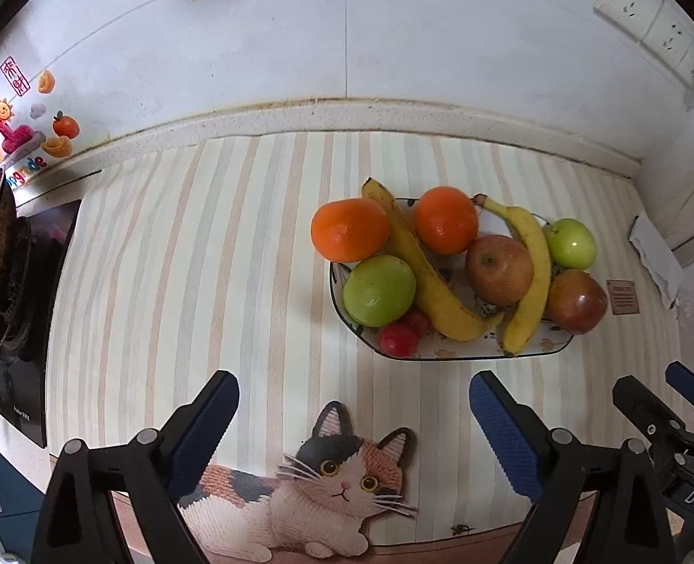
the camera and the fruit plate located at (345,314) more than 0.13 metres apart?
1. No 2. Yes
2
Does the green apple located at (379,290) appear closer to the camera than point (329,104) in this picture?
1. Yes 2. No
1
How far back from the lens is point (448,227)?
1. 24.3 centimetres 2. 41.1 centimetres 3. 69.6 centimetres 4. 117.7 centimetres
1
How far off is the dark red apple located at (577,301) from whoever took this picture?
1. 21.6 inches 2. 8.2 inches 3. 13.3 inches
2
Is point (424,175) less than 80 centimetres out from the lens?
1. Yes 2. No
1
